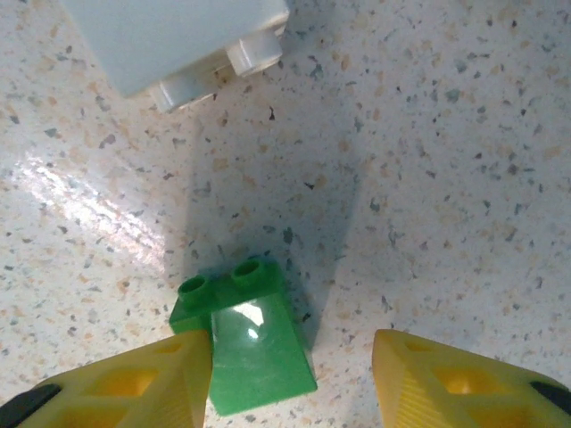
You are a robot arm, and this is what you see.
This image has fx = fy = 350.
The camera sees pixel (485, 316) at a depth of 117 millimetres.
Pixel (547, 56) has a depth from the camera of 89 millimetres.
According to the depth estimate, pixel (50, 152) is 90 millimetres from the camera.
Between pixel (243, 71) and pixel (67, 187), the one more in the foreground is pixel (243, 71).
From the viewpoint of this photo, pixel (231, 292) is 96 millimetres away.
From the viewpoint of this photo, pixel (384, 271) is 109 millimetres away.
